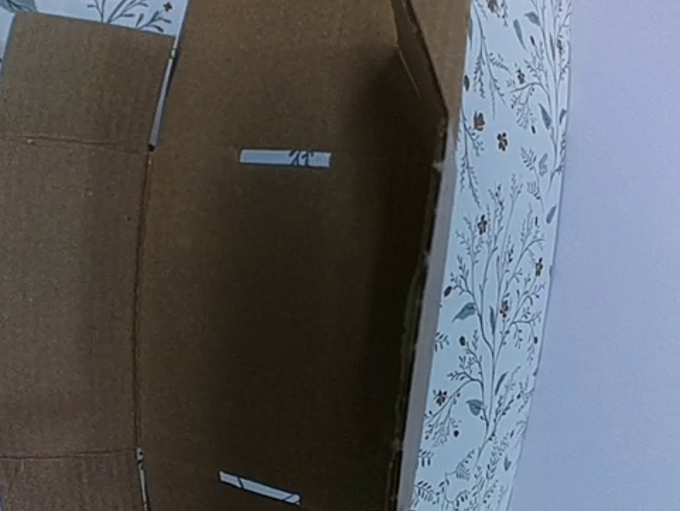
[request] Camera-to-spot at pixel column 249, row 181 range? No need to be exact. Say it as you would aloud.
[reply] One hundred seventy-two millimetres.
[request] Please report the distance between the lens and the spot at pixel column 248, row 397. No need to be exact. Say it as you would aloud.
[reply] One hundred seventy-two millimetres.
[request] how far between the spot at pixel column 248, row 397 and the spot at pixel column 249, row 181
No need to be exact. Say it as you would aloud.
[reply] Seventy-nine millimetres.
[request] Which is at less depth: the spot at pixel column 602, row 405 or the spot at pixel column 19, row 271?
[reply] The spot at pixel column 19, row 271.
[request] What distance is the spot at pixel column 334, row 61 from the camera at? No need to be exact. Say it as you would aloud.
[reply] One hundred fifty-seven millimetres.
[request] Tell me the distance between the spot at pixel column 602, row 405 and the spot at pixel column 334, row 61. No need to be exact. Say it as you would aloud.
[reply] Four hundred forty-six millimetres.
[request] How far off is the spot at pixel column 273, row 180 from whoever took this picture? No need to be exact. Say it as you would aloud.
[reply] One hundred sixty-eight millimetres.
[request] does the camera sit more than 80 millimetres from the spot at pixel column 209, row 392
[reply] Yep.
